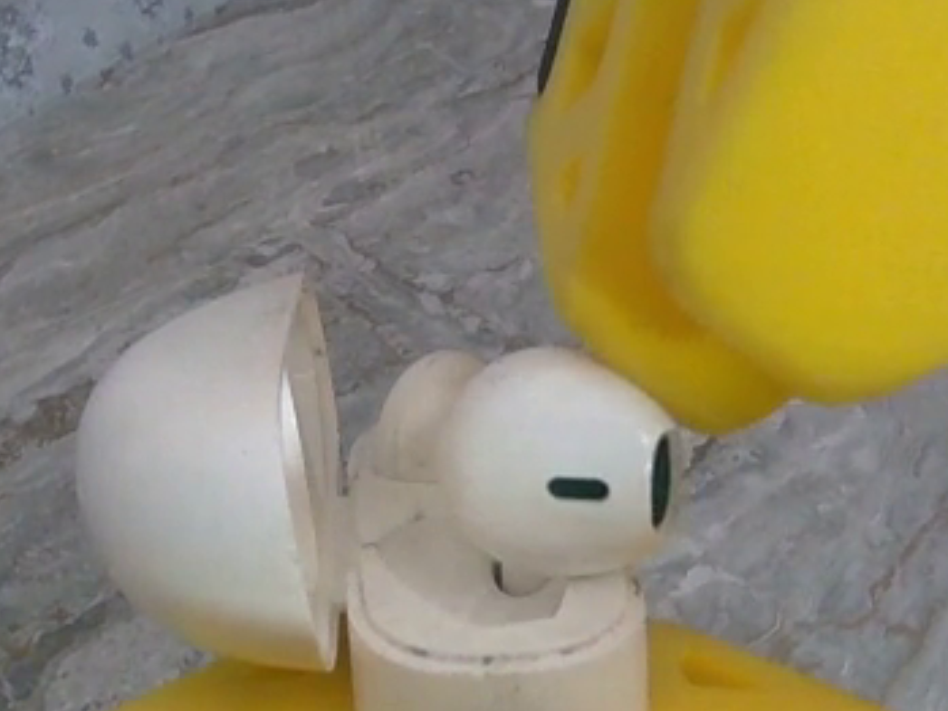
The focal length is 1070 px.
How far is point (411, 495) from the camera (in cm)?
7.4
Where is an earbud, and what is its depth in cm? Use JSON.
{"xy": [560, 465], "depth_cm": 6.5}
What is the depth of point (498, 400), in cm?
6.7
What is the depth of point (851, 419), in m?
0.373
